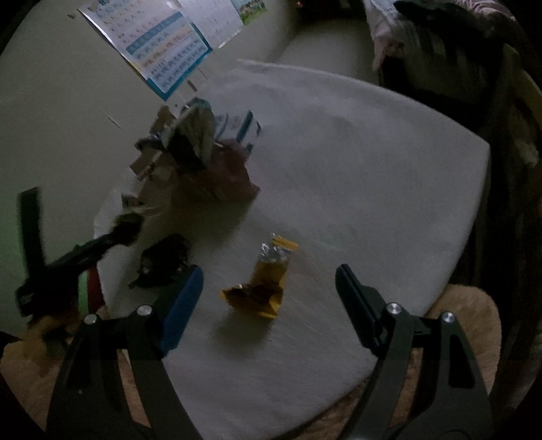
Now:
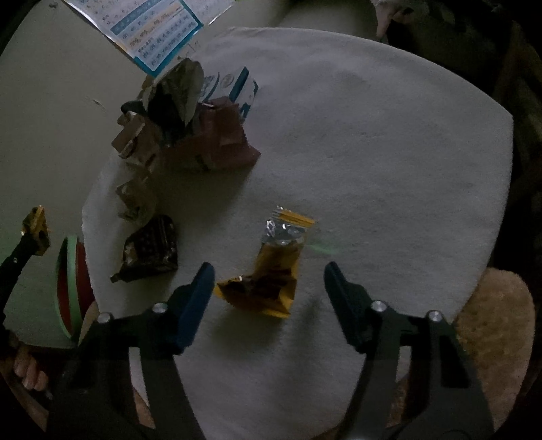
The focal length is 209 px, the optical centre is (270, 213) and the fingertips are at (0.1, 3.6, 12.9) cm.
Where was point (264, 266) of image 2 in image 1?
[258, 277]
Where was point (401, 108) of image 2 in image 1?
[382, 150]
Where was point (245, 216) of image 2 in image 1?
[247, 239]
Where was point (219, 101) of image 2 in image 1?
[227, 142]
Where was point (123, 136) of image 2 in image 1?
[140, 161]
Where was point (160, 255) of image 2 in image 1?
[174, 267]
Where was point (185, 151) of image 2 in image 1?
[198, 182]
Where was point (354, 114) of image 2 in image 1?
[340, 156]
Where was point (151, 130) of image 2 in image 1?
[168, 160]
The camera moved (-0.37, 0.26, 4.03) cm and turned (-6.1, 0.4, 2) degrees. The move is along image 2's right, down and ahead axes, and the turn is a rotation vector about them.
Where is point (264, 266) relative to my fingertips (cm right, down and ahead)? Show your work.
In image 1: (258, 277)
Lens distortion: too large to triangulate
Depth ~ 11.7 cm
Right of the camera = (x - centre x) * depth / focal length = (264 - 270) * 11.7 / 209 = -0.3 cm
Down from the camera = (y - centre y) * depth / focal length = (266 - 213) * 11.7 / 209 = 3.0 cm
From the fingertips = (right, down, depth) - fingertips = (-0.3, 3.0, 11.7) - (0.1, 3.6, 12.9) = (-0.4, -0.6, -1.2) cm
Would closing now pinch that exact spot? yes
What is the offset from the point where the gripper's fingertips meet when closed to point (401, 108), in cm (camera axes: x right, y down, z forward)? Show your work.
In image 1: (382, 150)
Lens distortion: too large to triangulate
Depth ~ 13.7 cm
Right of the camera ~ 11.3 cm
Down from the camera ~ -9.1 cm
From the fingertips = (right, down, depth) - fingertips = (11.3, -9.1, 13.7) - (0.1, 3.6, 12.9) = (11.2, -12.7, 0.8) cm
Would closing now pinch that exact spot? no
